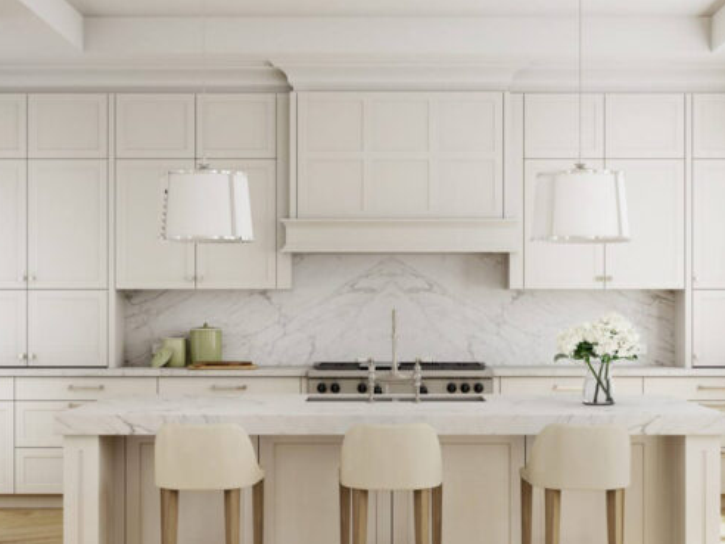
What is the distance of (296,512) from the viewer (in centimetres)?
395

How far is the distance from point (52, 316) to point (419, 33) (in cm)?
300

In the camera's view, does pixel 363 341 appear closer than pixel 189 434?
No

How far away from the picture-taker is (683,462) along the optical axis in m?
3.76

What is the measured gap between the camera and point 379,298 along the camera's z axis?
6.70 metres

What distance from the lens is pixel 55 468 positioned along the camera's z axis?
6223 mm

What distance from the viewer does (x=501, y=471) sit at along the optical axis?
154 inches

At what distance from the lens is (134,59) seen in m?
6.22

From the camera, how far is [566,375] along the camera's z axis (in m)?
6.10

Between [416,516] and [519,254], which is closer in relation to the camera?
[416,516]

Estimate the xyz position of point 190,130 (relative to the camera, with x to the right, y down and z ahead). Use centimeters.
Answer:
(-113, -93, 646)

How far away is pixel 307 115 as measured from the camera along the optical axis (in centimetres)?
630

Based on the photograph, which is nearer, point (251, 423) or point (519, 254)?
point (251, 423)

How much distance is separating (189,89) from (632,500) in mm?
4052

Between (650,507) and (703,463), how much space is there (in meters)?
0.32

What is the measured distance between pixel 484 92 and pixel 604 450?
334 cm

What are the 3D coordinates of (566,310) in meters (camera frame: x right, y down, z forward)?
(1.42, 0.27, 6.67)

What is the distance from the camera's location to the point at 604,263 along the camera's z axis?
634cm

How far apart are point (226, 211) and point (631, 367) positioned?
11.7ft

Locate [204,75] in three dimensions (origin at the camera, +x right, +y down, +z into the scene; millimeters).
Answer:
(-1033, -1280, 6407)

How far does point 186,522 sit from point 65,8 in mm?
3277
